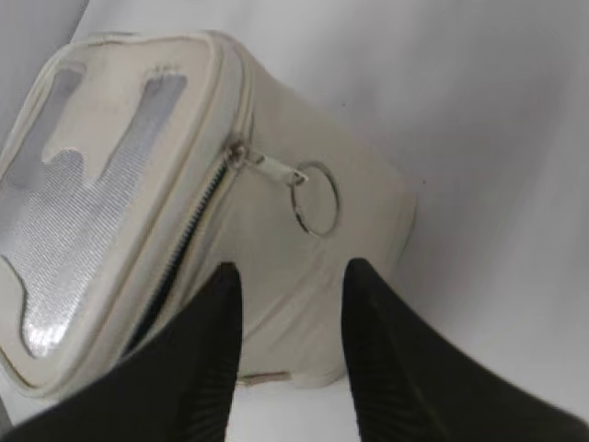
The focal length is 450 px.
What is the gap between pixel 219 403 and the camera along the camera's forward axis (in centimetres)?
9.3

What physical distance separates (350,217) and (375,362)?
0.397 ft

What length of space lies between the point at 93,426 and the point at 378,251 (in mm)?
179

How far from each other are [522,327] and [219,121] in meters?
0.153

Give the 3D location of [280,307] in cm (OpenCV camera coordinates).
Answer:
(-0.7, 4.1, 18.2)

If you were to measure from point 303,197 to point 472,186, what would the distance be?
9.8 centimetres

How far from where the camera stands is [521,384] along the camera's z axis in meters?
0.189

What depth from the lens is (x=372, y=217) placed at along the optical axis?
0.217 metres

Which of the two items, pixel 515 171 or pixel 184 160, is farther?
pixel 515 171

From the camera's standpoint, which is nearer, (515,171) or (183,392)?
(183,392)

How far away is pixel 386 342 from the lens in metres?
0.080

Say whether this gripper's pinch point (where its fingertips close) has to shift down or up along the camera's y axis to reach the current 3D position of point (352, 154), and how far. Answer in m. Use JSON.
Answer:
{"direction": "up", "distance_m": 0.048}

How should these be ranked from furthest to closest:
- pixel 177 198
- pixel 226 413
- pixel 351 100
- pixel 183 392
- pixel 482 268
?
pixel 351 100 > pixel 482 268 > pixel 177 198 > pixel 226 413 > pixel 183 392

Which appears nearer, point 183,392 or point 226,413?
point 183,392

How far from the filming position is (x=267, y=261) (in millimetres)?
170

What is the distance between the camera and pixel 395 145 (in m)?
0.263

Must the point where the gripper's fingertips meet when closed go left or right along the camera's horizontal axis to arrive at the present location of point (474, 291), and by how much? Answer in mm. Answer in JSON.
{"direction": "right", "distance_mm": 84}

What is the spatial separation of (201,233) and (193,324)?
6.2 centimetres

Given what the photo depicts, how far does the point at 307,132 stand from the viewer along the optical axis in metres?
0.183

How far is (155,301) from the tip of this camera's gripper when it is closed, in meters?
0.051

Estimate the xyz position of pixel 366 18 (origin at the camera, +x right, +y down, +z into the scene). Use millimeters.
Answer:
(47, -125, 306)

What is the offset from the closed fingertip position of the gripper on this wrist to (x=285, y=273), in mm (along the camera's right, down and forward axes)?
(-3, 2, 57)

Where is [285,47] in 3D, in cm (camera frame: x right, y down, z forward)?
(-0.8, -12.1, 35.1)

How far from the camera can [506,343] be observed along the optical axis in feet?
0.644

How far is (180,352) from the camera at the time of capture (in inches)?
3.06

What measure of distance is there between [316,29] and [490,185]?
184 mm

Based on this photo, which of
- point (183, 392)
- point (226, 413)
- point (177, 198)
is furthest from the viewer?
point (177, 198)
